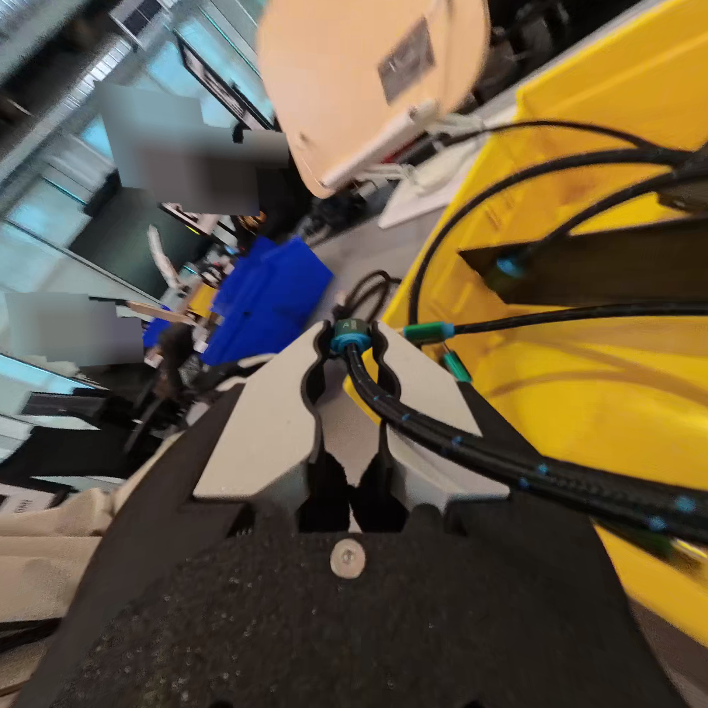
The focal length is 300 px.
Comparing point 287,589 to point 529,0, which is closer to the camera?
point 287,589

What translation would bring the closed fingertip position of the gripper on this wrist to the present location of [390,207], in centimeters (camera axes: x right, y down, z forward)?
(7.1, -26.8, 41.9)

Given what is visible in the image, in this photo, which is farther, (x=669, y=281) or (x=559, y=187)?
(x=559, y=187)

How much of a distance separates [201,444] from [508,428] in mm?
79

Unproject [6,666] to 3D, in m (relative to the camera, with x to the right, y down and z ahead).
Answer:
(-0.325, 0.292, 0.277)

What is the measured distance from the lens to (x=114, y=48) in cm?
360.7

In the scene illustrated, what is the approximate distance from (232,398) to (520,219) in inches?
10.85

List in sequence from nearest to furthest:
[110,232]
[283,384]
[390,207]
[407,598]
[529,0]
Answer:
[407,598] < [283,384] < [390,207] < [529,0] < [110,232]

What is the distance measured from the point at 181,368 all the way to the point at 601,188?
0.50 meters

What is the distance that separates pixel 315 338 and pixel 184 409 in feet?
6.13

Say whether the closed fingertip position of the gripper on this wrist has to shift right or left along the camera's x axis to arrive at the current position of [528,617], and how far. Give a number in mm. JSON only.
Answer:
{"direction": "right", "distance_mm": 26}

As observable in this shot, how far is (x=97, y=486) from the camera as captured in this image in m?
2.40

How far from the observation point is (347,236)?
2.227ft

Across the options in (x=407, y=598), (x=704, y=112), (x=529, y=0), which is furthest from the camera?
(x=529, y=0)

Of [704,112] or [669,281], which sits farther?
[704,112]

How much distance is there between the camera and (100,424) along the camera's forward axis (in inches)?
75.52

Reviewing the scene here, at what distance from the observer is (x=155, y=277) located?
11.414 feet

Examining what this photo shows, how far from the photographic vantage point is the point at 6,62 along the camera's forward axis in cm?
241.0

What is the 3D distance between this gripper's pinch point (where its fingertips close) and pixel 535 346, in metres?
0.16

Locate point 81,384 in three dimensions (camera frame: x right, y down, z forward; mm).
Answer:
(-3909, 437, 4263)

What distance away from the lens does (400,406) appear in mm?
79

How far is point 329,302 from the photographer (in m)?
0.56

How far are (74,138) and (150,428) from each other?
190.45 inches

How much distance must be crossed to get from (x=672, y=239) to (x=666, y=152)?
0.04 metres

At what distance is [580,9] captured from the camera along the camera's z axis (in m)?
1.34

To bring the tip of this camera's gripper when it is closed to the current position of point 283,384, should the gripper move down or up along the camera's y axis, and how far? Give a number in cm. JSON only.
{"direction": "down", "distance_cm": 2.5}

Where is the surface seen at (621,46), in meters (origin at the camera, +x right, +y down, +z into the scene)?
(0.170, -0.195, 0.188)
